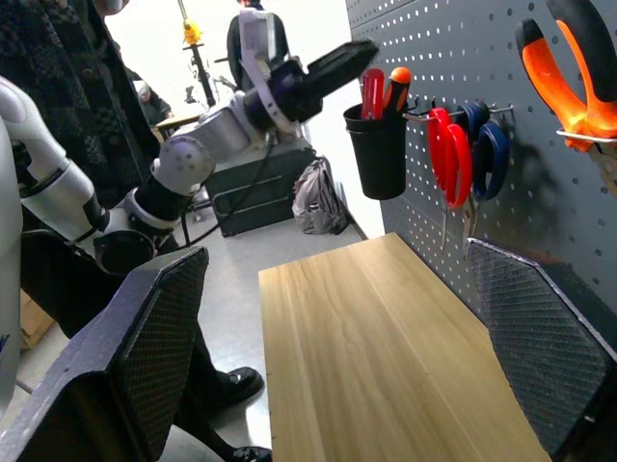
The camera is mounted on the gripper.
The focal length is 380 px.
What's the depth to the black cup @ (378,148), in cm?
45.0 centimeters.

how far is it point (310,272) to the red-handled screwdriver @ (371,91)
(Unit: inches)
14.8 inches.

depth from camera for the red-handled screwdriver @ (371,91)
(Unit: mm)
418 millimeters.

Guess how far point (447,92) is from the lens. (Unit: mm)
411 millimeters.

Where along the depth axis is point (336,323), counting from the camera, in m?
0.560 meters.

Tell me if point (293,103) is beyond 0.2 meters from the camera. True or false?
True.

